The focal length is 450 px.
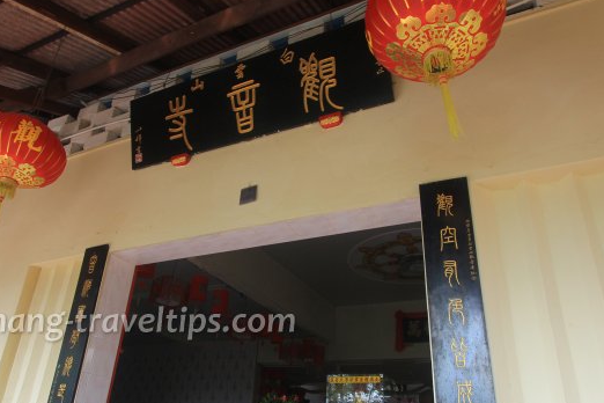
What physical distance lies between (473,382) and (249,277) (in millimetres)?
3911

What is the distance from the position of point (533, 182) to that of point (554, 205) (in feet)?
0.47

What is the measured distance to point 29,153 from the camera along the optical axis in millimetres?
2694

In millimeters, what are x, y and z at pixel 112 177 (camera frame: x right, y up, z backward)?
(-1452, 175, -3444)

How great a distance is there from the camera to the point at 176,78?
12.0ft

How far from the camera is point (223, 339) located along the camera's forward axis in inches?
320

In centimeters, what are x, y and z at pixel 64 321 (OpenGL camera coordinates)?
(-167, -84, -306)

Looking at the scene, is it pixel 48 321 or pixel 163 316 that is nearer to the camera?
pixel 48 321

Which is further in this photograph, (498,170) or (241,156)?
(241,156)

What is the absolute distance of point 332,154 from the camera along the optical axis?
8.48 feet

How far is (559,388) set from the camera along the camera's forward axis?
5.50ft

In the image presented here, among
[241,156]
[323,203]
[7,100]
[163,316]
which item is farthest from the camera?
[163,316]

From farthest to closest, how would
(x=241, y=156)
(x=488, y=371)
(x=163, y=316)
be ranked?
1. (x=163, y=316)
2. (x=241, y=156)
3. (x=488, y=371)

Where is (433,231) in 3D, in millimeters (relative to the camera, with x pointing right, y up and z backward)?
(599, -139, -2071)

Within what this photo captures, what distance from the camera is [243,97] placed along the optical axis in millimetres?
2995

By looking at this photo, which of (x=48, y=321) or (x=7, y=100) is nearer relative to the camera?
(x=48, y=321)

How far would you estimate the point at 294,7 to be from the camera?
3.19m

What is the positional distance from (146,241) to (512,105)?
2.29 meters

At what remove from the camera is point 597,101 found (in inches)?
81.1

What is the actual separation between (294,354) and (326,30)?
5.10m

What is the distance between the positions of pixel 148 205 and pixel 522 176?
2.32 meters

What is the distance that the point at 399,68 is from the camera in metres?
1.75

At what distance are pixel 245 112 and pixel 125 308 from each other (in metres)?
1.65
